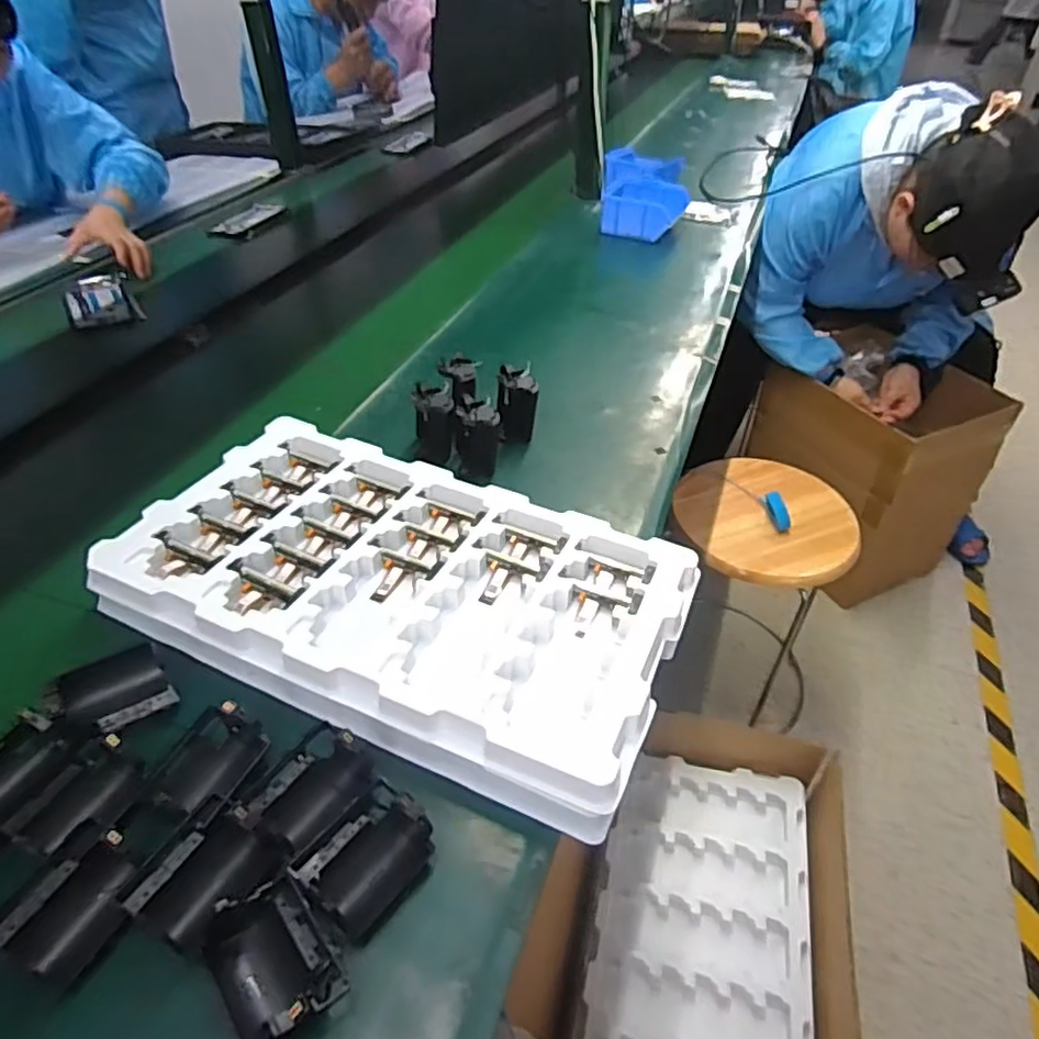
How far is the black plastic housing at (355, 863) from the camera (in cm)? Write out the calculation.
Edges: (423, 810), (323, 914)
Real span ~ 8.4 cm
Apparent span = sqrt((423 - 323)**2 + (914 - 810)**2) = 144 px
Focal length ~ 680 px
Distance = focal length * real span / apparent span = 680 * 8.4 / 144 = 39.7 cm
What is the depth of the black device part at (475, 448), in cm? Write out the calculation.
Edges: (478, 400), (478, 484)
Real span ~ 8.4 cm
Apparent span = 484 - 400 = 84 px
Distance = focal length * real span / apparent span = 680 * 8.4 / 84 = 68.0 cm
